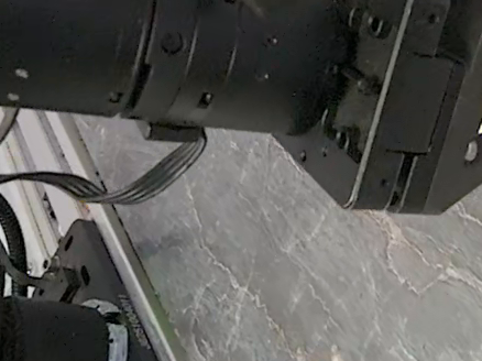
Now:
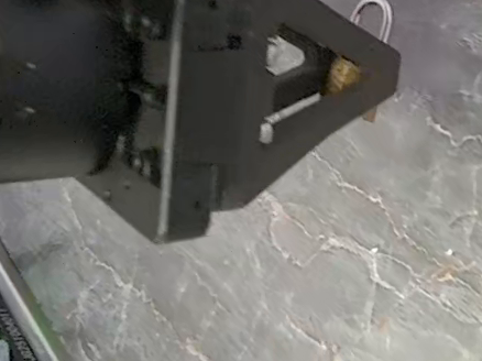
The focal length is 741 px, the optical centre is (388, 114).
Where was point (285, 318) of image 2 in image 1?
[398, 343]
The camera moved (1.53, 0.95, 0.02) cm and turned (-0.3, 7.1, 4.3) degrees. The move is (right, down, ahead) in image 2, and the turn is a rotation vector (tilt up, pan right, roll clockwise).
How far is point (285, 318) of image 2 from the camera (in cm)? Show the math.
In image 1: (398, 343)
Lens distortion: small, but non-square pixels can throw off triangulation
Depth by eye ≈ 30.9 cm
